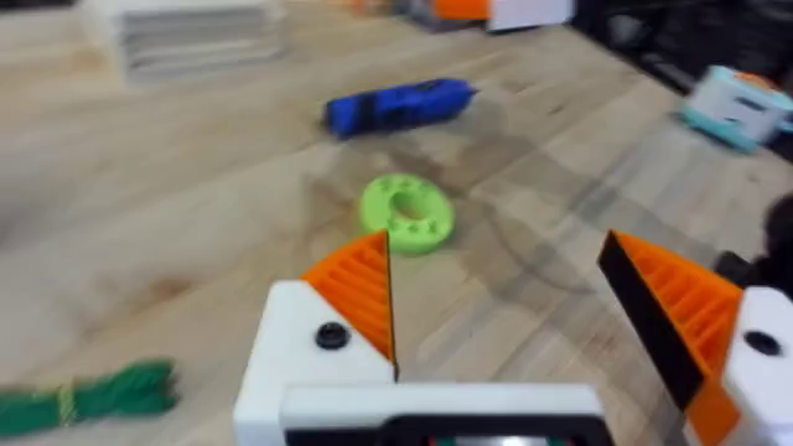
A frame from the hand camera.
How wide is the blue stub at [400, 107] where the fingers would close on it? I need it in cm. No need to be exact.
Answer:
around 5 centimetres
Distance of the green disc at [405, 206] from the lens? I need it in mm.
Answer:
around 439 millimetres
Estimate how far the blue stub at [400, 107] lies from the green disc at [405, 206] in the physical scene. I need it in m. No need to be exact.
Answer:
around 0.13 metres
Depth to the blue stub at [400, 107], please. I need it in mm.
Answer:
around 498 millimetres
